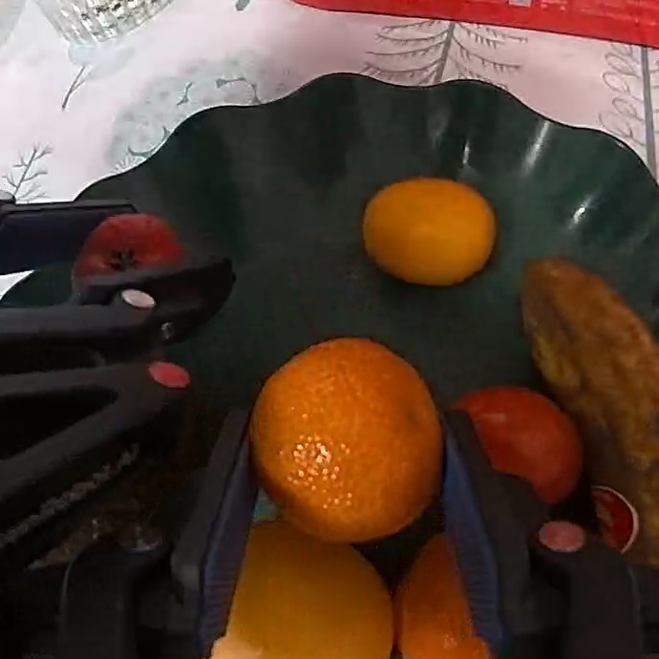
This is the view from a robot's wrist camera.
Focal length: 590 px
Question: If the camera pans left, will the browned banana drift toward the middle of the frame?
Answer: no

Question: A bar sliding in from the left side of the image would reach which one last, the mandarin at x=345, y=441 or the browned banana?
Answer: the browned banana

